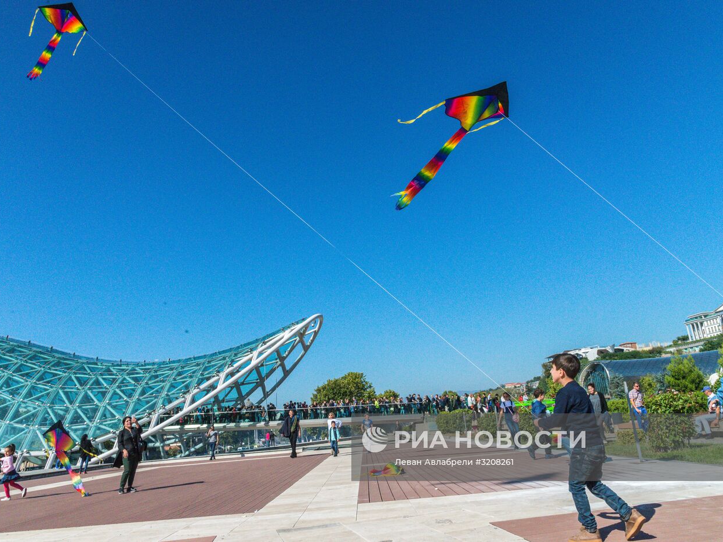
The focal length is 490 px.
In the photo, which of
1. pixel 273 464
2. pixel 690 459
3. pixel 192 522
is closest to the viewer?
pixel 192 522

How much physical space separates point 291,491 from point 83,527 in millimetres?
3566

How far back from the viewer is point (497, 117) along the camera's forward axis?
7.55 meters

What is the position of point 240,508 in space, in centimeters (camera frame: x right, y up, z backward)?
(-192, -376, -773)

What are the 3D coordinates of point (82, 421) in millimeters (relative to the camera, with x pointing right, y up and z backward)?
(-16309, -8782, -28348)

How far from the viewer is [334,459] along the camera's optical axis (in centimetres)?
1651

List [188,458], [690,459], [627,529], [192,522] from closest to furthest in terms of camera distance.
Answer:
1. [627,529]
2. [192,522]
3. [690,459]
4. [188,458]

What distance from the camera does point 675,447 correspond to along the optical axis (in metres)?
10.5

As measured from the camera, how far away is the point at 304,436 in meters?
31.0

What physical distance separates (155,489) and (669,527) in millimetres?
11039

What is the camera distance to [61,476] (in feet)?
64.4

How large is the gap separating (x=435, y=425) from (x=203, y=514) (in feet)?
61.6

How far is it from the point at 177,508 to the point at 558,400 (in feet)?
22.7

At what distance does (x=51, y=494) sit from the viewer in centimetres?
1259

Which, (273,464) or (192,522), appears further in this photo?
(273,464)

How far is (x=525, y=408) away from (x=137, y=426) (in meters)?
13.5

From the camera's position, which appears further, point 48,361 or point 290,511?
point 48,361

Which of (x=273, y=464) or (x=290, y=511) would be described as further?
(x=273, y=464)

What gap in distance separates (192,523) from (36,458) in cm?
2548

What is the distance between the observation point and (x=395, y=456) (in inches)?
596

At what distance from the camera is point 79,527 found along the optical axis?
7.16 meters

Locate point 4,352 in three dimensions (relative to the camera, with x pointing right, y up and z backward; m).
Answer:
(-27.50, -6.25, -37.21)

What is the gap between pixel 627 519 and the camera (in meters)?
4.26
